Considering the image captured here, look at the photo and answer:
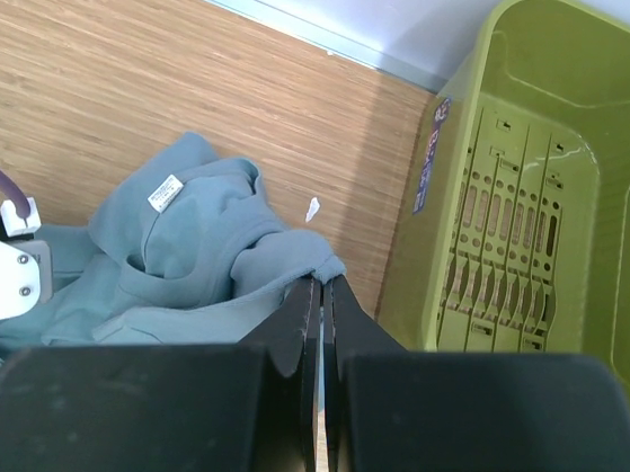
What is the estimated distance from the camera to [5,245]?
264 millimetres

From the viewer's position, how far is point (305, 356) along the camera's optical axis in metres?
0.079

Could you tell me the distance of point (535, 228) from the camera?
50.2cm

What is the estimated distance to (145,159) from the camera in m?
0.442

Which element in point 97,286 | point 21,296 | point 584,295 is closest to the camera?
point 21,296

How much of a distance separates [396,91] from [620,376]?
1.267 feet

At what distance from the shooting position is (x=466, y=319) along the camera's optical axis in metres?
0.460

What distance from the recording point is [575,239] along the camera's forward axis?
1.674 feet

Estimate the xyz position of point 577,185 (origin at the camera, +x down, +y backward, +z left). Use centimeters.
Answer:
(-6.2, -52.4, -32.1)

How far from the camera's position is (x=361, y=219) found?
0.480m

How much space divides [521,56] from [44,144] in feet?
1.591

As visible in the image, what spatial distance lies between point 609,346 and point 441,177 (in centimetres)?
28.2

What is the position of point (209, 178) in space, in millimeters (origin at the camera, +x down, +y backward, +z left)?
(-49, -376, 89)

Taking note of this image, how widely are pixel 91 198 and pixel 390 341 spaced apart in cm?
41.3

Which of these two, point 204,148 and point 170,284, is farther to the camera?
point 204,148

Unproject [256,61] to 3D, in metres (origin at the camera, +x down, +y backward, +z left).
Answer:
(-0.194, -0.487, 0.065)

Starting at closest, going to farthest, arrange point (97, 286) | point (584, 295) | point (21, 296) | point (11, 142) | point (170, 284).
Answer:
point (21, 296)
point (170, 284)
point (97, 286)
point (11, 142)
point (584, 295)

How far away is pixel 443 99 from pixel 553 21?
0.121 m

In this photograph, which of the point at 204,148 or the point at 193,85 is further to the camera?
the point at 193,85

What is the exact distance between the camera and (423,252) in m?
0.346

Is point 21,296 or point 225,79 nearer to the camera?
point 21,296

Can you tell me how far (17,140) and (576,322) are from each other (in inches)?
24.01

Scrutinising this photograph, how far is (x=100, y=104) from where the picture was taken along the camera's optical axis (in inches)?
17.43
